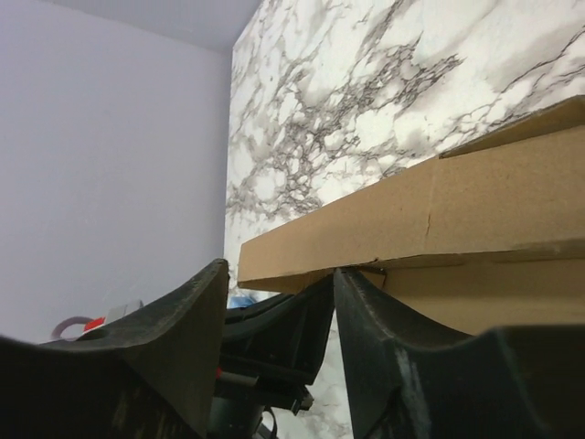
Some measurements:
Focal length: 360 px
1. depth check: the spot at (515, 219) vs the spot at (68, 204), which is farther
The spot at (68, 204)
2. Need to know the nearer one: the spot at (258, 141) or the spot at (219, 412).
The spot at (219, 412)
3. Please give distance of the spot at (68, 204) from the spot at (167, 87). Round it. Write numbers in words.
Thirty-one centimetres
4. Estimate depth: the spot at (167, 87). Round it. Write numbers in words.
Seventy-five centimetres
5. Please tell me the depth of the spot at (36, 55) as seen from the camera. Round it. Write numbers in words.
Sixty-four centimetres
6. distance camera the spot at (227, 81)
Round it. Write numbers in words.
Eighty-one centimetres
